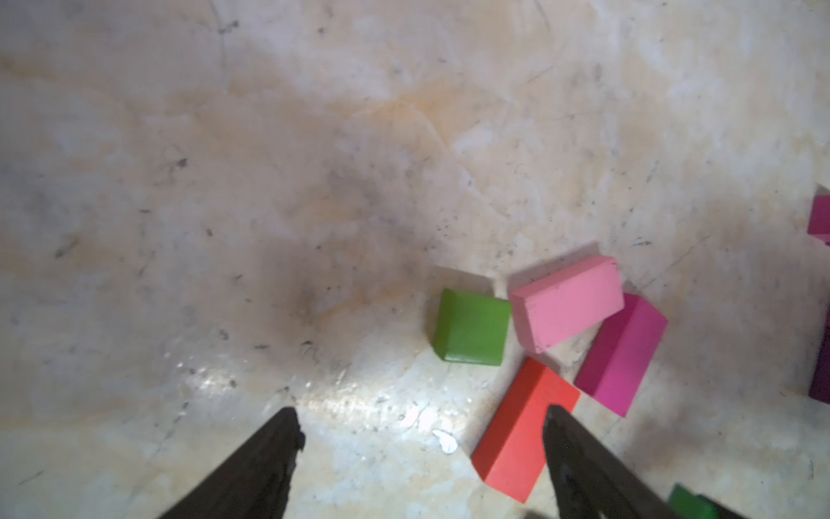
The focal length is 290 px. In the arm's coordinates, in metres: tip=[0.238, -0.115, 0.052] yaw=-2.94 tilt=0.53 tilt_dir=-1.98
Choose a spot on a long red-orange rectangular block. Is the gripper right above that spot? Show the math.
Long red-orange rectangular block: pixel (517, 431)
Going straight down, the gripper lands at: (388, 368)
Gap right in the picture ≈ 0.061 m
Gap up in the picture ≈ -0.032 m
Picture right, in the arm's axes = (cos(yaw), sin(yaw)) = (cos(-2.94), sin(-2.94)) = (-0.980, -0.200)
Picture up, in the arm's axes = (-sin(yaw), cos(yaw)) = (0.200, -0.980)
Move = gap right × picture right + gap up × picture up = 0.061 × (-0.980, -0.200) + (-0.032) × (0.200, -0.980) = (-0.066, 0.019) m
Target = tip + move = (0.238, -0.115) + (-0.066, 0.019) = (0.172, -0.096) m
Length of the move = √((-0.066)² + 0.019²) = 0.069 m
Lined up (within 0.02 m)? 0.069 ≥ 0.02, so no
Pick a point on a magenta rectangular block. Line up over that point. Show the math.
Magenta rectangular block: pixel (621, 355)
Going straight down, the gripper lands at: (388, 368)
Gap right in the picture ≈ 0.129 m
Gap up in the picture ≈ -0.004 m
Picture right, in the arm's axes = (cos(yaw), sin(yaw)) = (cos(-2.94), sin(-2.94)) = (-0.980, -0.200)
Picture up, in the arm's axes = (-sin(yaw), cos(yaw)) = (0.200, -0.980)
Move = gap right × picture right + gap up × picture up = 0.129 × (-0.980, -0.200) + (-0.004) × (0.200, -0.980) = (-0.127, -0.022) m
Target = tip + move = (0.238, -0.115) + (-0.127, -0.022) = (0.111, -0.137) m
Length of the move = √((-0.127)² + (-0.022)²) = 0.129 m
Lined up to begin with (within 0.02 m)? 0.129 ≥ 0.02, so no
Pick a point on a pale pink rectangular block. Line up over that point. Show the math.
Pale pink rectangular block: pixel (565, 303)
Going straight down, the gripper lands at: (388, 368)
Gap right in the picture ≈ 0.088 m
Gap up in the picture ≈ 0.026 m
Picture right, in the arm's axes = (cos(yaw), sin(yaw)) = (cos(-2.94), sin(-2.94)) = (-0.980, -0.200)
Picture up, in the arm's axes = (-sin(yaw), cos(yaw)) = (0.200, -0.980)
Move = gap right × picture right + gap up × picture up = 0.088 × (-0.980, -0.200) + 0.026 × (0.200, -0.980) = (-0.081, -0.043) m
Target = tip + move = (0.238, -0.115) + (-0.081, -0.043) = (0.157, -0.158) m
Length of the move = √((-0.081)² + (-0.043)²) = 0.092 m
Lined up to begin with (within 0.02 m)? 0.092 ≥ 0.02, so no
